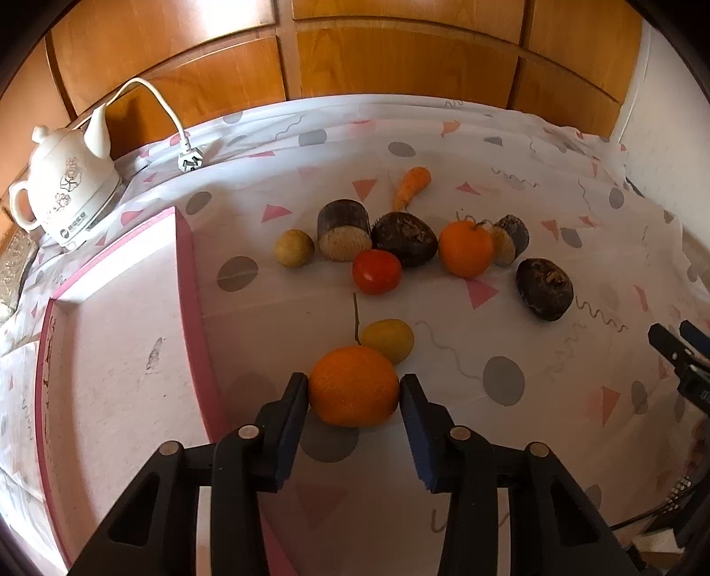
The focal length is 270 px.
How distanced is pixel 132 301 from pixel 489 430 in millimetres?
262

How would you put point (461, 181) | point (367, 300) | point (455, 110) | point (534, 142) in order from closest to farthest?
point (367, 300) → point (461, 181) → point (534, 142) → point (455, 110)

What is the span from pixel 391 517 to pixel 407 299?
126 millimetres

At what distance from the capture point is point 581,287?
174mm

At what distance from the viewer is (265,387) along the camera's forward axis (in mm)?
137

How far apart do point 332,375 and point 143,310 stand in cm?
16.0

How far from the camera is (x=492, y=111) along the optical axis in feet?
1.086

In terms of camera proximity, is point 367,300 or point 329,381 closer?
point 329,381

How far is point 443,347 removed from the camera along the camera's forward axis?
0.150 metres

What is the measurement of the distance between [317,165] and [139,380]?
0.242 metres

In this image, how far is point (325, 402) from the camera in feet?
0.349

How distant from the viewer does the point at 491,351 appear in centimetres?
14.8

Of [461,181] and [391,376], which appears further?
[461,181]

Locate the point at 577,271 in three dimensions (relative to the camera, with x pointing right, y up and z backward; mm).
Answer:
(204, 34, -183)

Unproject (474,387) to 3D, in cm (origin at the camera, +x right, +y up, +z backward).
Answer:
(6.8, -4.4, -13.7)

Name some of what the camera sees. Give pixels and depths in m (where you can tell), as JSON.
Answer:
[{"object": "red tomato", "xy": [376, 271], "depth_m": 0.153}, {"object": "yellowish round fruit", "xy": [294, 248], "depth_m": 0.164}, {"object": "large orange", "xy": [354, 392], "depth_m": 0.104}, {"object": "white kettle", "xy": [71, 195]}, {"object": "pink tray", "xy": [111, 355]}, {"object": "small yellow fruit", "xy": [387, 339], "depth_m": 0.133}]

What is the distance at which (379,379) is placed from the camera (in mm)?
107

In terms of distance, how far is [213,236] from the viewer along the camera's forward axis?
196 millimetres
